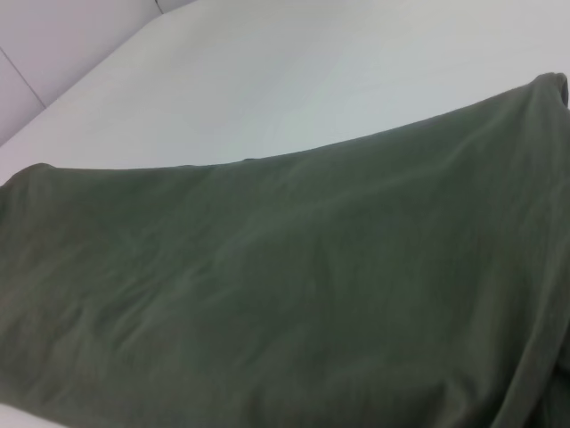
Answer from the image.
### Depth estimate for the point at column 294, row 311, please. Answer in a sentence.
The depth is 0.273 metres.

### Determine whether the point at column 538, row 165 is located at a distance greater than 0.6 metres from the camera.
No.

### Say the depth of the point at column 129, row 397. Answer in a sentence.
Its depth is about 0.280 metres.

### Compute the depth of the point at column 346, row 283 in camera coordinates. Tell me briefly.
Around 0.271 metres.

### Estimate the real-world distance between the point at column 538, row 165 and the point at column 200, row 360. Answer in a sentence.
My estimate is 0.197 metres.

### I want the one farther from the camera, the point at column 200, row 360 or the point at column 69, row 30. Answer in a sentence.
The point at column 69, row 30 sits farther back.

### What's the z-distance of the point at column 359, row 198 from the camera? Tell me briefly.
Around 0.317 metres.

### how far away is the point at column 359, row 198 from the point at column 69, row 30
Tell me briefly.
roughly 0.916 metres

